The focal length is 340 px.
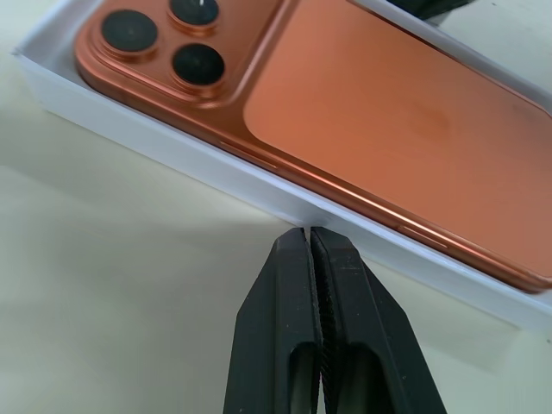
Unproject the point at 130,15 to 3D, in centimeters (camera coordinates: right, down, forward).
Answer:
(-3.9, -5.3, 9.1)

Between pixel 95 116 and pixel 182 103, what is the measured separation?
0.03m

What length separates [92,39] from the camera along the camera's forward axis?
3.42 inches

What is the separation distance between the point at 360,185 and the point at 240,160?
33 millimetres

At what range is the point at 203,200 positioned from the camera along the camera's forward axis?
0.345 feet

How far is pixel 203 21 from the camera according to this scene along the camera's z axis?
9.9 cm

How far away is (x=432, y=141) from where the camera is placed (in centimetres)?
10.9

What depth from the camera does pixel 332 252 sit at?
0.08 meters

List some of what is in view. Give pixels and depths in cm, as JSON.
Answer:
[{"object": "white box", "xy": [259, 185], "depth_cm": 9.4}]

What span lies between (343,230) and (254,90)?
48mm

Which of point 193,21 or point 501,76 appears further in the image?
point 501,76

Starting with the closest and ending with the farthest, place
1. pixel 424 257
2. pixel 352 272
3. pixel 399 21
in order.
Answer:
pixel 352 272, pixel 424 257, pixel 399 21

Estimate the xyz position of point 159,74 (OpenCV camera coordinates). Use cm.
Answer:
(-3.0, -3.5, 8.9)

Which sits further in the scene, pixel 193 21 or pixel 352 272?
pixel 193 21

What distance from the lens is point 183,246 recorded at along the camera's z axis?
0.10m

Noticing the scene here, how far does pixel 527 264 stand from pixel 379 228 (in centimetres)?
4.6

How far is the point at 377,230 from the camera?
9.4 cm

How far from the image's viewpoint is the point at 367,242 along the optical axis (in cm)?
10.0
